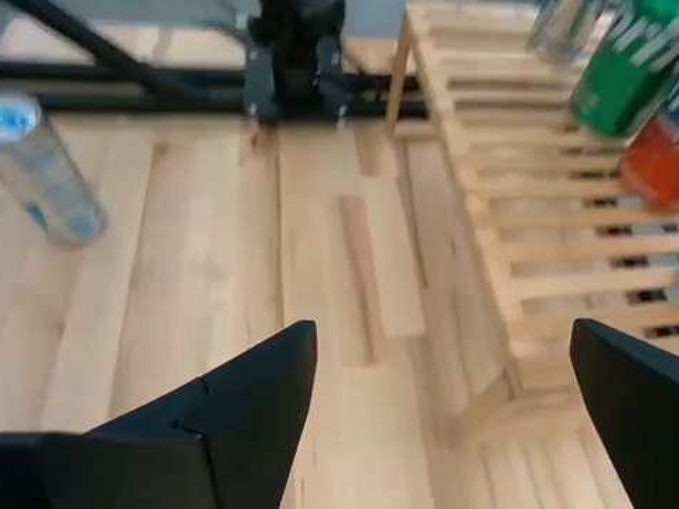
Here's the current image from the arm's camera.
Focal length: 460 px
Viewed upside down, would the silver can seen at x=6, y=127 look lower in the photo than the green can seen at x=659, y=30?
no

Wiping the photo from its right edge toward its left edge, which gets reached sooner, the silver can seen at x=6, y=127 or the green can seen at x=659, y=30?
the green can

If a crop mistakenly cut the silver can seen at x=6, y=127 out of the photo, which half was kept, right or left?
right

